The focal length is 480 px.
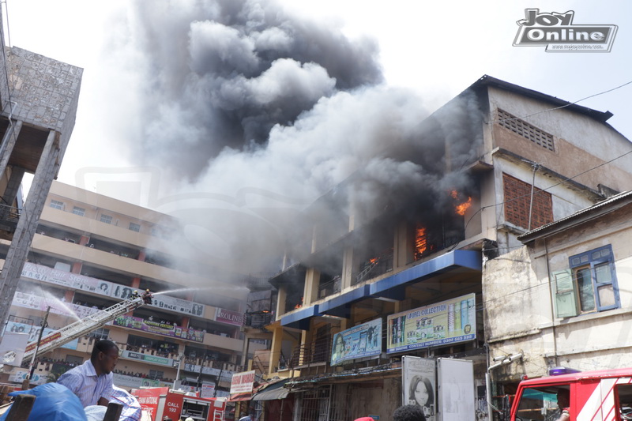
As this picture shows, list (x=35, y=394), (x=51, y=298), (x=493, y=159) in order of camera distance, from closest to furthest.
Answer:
(x=35, y=394) → (x=493, y=159) → (x=51, y=298)

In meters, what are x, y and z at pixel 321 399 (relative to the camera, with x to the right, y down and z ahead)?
(0.20, 7.41, 18.70)

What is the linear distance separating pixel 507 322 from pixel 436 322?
2.03 meters

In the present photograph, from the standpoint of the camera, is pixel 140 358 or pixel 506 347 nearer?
pixel 506 347

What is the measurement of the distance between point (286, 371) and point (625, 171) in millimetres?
16586

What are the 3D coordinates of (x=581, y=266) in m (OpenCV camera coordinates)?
(5.88, 1.24, 10.53)

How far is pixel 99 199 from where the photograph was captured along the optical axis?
40.0 meters

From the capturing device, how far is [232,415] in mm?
26953

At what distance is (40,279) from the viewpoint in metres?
34.1

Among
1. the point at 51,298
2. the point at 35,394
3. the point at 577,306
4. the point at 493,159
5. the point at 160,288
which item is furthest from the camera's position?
the point at 160,288

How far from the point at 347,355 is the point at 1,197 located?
46.6 ft

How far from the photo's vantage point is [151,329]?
1463 inches

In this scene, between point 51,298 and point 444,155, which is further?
point 51,298

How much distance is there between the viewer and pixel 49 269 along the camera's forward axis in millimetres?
34656

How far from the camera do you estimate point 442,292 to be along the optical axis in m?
16.1

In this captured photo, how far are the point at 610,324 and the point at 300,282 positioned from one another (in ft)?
54.6

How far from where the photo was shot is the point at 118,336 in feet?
120

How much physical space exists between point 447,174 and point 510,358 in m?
6.18

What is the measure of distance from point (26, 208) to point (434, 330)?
43.7ft

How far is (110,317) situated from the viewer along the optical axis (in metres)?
19.9

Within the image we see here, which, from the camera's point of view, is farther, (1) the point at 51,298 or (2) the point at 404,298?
(1) the point at 51,298

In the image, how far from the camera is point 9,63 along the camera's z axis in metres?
16.3

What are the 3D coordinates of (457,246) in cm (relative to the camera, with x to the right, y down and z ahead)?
(421, 108, 1414)
